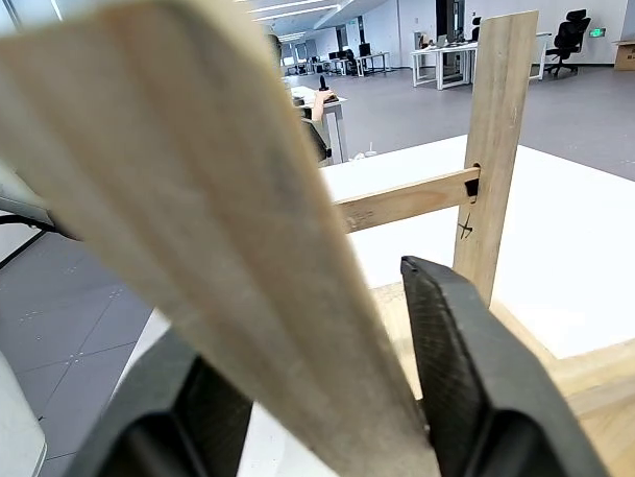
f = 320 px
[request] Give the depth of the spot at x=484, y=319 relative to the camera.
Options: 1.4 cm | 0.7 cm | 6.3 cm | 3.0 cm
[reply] 6.3 cm
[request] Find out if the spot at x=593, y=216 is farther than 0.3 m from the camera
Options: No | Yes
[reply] Yes
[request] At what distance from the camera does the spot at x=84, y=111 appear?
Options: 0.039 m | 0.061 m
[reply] 0.039 m
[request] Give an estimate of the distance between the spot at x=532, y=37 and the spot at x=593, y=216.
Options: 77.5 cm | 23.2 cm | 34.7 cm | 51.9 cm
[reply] 34.7 cm
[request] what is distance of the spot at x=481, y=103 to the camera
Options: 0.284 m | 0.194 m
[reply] 0.194 m
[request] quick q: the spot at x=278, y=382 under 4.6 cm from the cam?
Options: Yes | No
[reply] No
